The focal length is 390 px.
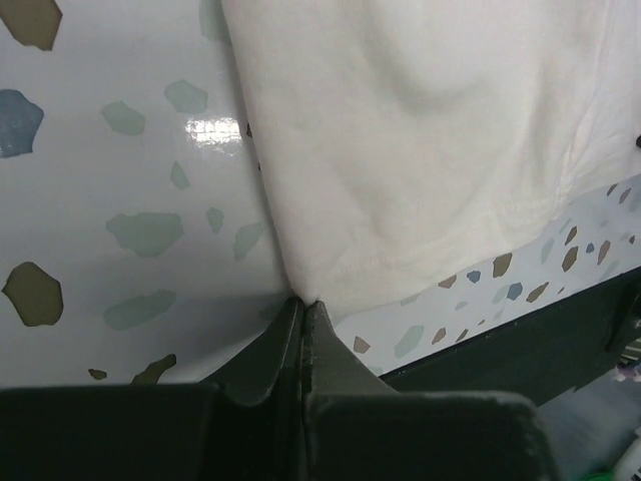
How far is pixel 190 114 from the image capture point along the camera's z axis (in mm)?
103

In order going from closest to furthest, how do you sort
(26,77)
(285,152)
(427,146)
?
1. (26,77)
2. (285,152)
3. (427,146)

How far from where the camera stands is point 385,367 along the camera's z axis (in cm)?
20.1

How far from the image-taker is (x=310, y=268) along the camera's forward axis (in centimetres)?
13.7

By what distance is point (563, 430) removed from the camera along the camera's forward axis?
399 mm

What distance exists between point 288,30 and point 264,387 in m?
0.087

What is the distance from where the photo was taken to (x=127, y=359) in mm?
127

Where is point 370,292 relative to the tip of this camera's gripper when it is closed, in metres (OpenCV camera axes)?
(0.025, -0.005, 0.007)

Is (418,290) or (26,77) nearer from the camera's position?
(26,77)

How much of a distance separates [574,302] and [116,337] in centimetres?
28.7

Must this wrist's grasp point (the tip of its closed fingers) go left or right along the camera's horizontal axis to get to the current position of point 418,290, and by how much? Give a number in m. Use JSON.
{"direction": "right", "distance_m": 0.047}

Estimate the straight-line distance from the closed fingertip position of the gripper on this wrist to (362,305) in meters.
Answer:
0.024

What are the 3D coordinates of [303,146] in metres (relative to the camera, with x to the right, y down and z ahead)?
(-0.007, -0.029, 0.118)

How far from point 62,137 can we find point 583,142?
8.05 inches

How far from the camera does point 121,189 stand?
0.103 meters

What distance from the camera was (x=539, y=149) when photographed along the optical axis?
0.167 meters

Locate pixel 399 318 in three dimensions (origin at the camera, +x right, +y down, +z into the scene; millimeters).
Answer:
(35, 36, 188)

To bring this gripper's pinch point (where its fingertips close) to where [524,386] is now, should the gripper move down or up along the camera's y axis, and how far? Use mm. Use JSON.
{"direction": "down", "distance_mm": 84}

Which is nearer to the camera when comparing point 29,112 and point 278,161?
point 29,112

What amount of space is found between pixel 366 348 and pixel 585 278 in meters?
0.186

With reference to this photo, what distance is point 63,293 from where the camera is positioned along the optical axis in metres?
0.108

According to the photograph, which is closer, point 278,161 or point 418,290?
point 278,161

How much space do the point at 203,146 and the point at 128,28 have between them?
3.2 centimetres

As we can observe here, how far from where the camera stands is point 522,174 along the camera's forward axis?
170 mm

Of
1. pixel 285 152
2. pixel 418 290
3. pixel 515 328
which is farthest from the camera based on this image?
pixel 515 328

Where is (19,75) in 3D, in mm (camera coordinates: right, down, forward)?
(-66, -36, 84)

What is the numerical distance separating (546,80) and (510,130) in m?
0.024
